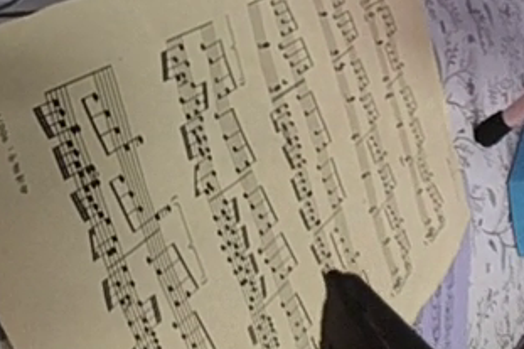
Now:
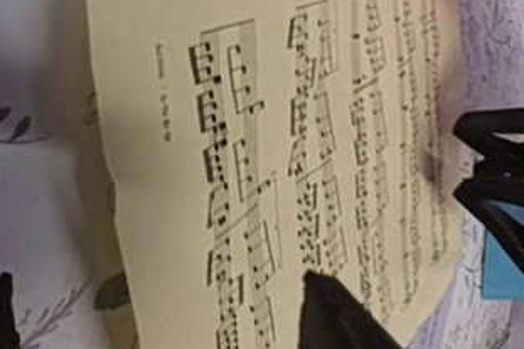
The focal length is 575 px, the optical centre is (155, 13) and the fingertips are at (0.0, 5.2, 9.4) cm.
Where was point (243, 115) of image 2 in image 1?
[116, 154]
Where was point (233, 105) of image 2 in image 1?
[100, 148]
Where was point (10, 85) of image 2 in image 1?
out of view
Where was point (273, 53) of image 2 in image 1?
[145, 89]
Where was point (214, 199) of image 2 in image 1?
[96, 235]
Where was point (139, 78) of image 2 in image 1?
out of view
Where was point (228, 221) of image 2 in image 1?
[120, 251]
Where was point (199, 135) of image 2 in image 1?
[63, 182]
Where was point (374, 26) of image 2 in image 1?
[290, 29]
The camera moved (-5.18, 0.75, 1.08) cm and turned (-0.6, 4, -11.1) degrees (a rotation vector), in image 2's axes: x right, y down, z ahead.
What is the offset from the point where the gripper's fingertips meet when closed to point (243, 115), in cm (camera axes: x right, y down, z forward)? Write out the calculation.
Same point in image 1: (116, 154)
Lens distortion: small
With the camera's turn undone = (116, 154) rotated by (0.6, -4, 11.1) degrees = (50, 135)
Disparity in x = 50 - 243 = -193 px
Pixels from centre = 50 - 155 = -105 px
Depth = (focal length · move right - pixels from centre · move ahead) / disparity = (575 · (-5.18) - (-105) · 1.08) / (-193) = (-2978.5 - (-113.4)) / (-193) = -2865.1 / (-193) = 14.8 cm
Right of the camera = (x - centre x) · depth / focal length = (243 - 155) · 14.8 / 575 = 2.3 cm
Down from the camera = (y - centre y) · depth / focal length = (115 - 13) · 14.8 / 575 = 2.6 cm
From the fingertips = (right, down, depth) - fingertips = (2.3, 2.6, 14.8) - (0.0, 5.2, 9.4) = (2.3, -2.6, 5.4) cm
Between the fingers? no
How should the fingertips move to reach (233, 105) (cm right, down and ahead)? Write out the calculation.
Same point in image 1: (100, 148)
Lens distortion: small
With the camera's turn undone = (100, 148) rotated by (0.6, -4, 11.1) degrees = (35, 126)
Disparity in x = 35 - 233 = -198 px
Pixels from centre = 35 - 155 = -120 px
Depth = (focal length · move right - pixels from centre · move ahead) / disparity = (575 · (-5.18) - (-120) · 1.08) / (-198) = (-2978.5 - (-129.6)) / (-198) = -2848.9 / (-198) = 14.4 cm
Right of the camera = (x - centre x) · depth / focal length = (233 - 155) · 14.4 / 575 = 2.0 cm
Down from the camera = (y - centre y) · depth / focal length = (105 - 13) · 14.4 / 575 = 2.3 cm
From the fingertips = (right, down, depth) - fingertips = (2.0, 2.3, 14.4) - (0.0, 5.2, 9.4) = (2.0, -2.9, 5.0) cm
Between the fingers? no
